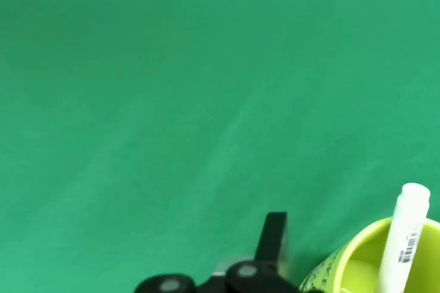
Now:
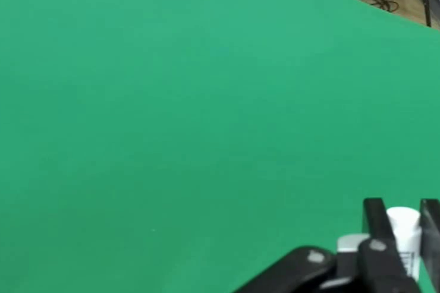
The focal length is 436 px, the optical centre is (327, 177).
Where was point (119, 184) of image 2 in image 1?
out of view
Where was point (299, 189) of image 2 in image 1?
out of view
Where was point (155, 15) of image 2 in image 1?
out of view
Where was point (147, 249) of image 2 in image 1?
[259, 16]
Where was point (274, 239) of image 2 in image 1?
[378, 32]
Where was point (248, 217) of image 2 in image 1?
[354, 6]
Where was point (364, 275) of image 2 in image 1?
on the gripper
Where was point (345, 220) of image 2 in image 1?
out of view
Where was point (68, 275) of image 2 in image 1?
[189, 25]
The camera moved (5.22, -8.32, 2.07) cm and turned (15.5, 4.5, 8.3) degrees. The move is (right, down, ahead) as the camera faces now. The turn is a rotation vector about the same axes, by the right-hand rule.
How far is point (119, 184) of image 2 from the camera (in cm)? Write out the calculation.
Same point in image 1: out of view, so can't triangulate
Estimated depth ≈ 40.2 cm
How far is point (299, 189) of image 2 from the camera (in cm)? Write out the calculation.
Same point in image 1: out of view, so can't triangulate
Estimated depth ≈ 45.7 cm
